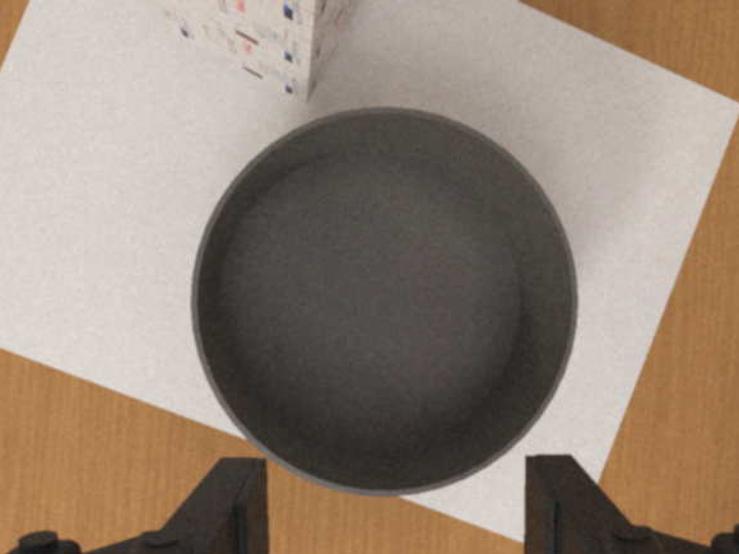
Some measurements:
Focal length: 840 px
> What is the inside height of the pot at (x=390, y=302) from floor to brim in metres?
0.078
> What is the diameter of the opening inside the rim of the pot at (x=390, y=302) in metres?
0.169
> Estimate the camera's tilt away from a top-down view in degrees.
6
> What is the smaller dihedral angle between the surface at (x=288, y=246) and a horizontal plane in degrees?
0
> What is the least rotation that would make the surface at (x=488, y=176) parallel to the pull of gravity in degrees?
2
